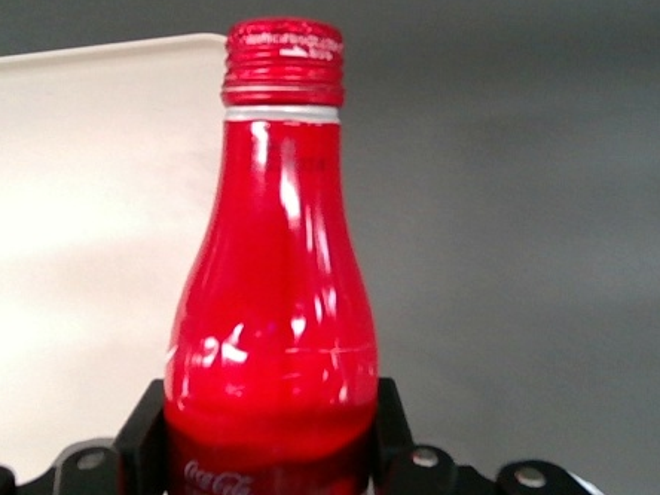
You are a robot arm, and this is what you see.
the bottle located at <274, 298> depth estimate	123 mm.
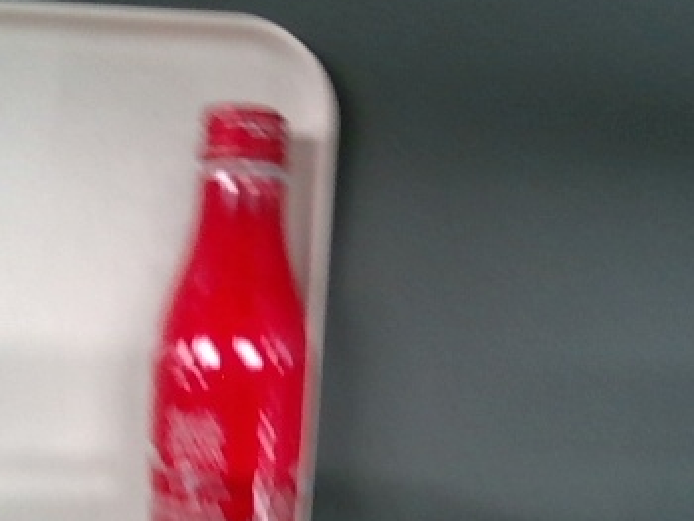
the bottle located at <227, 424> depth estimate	229 mm.
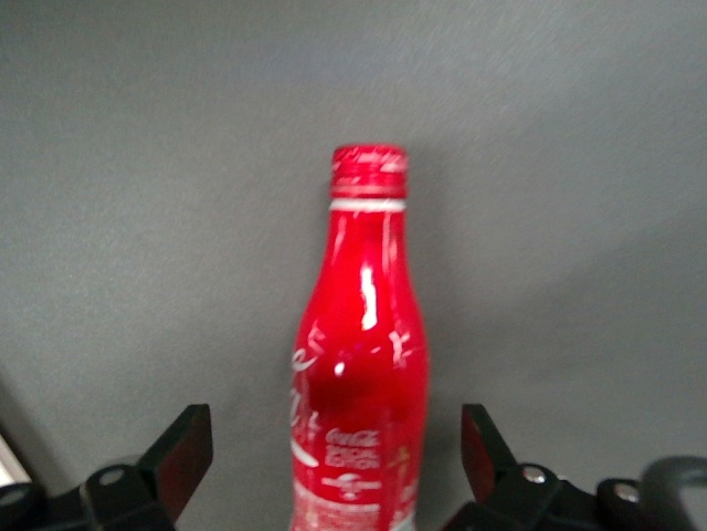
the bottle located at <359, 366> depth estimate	142 mm.
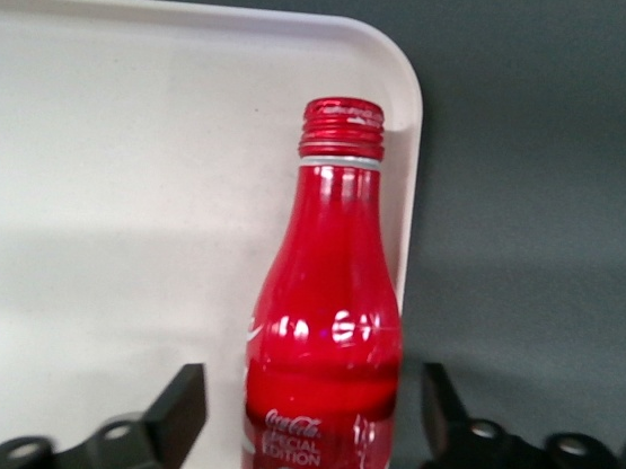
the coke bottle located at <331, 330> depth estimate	135 mm.
